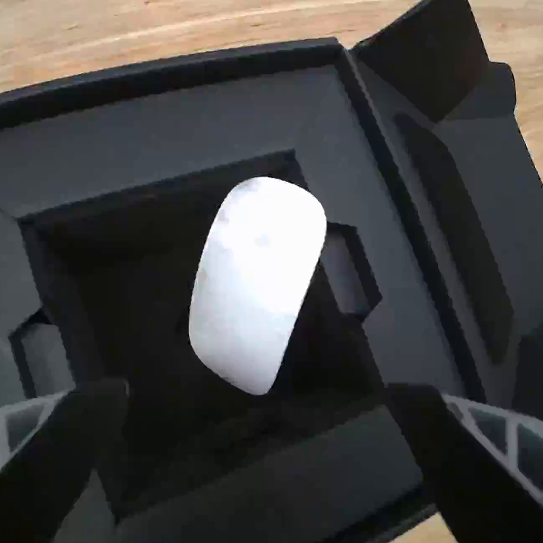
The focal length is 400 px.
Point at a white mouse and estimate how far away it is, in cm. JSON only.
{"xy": [270, 225], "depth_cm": 18.2}
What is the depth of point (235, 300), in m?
0.190
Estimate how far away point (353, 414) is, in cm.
17.2
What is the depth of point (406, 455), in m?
0.171
